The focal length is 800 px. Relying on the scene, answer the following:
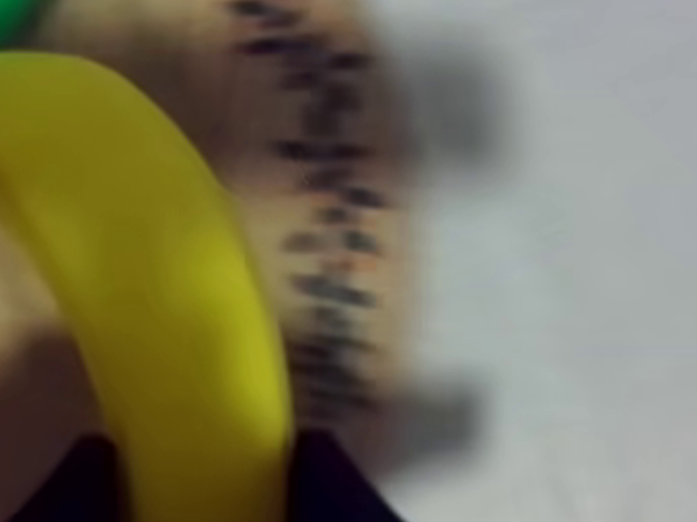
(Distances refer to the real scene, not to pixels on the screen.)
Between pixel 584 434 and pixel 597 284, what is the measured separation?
0.04m

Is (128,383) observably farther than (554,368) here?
No

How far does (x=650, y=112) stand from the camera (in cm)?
23.9

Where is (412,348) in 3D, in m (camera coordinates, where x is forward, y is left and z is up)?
(0.210, -0.017, -0.023)

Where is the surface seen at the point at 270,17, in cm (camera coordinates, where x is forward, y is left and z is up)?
(18.9, 1.8, 6.0)

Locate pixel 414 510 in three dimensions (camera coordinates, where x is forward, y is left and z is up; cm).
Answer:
(21.0, -1.9, -6.7)

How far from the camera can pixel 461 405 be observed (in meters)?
0.21

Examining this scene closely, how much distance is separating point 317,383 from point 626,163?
0.12 metres

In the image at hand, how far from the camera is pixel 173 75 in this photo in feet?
0.60

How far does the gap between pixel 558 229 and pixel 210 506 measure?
141mm

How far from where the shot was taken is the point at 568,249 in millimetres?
227

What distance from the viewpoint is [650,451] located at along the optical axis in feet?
0.78

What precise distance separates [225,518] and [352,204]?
90mm

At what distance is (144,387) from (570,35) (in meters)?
0.17

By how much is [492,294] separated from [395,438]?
4.7cm

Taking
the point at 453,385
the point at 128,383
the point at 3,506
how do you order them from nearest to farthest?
the point at 128,383, the point at 3,506, the point at 453,385

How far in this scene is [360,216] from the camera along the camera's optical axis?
19.2cm

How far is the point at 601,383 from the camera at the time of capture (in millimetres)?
230

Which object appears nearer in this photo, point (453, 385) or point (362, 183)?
point (362, 183)

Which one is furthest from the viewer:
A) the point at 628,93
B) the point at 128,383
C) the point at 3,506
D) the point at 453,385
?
the point at 628,93

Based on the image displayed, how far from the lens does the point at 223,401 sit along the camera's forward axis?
0.12 m

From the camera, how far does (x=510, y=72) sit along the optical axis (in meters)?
0.22

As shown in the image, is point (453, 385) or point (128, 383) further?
point (453, 385)
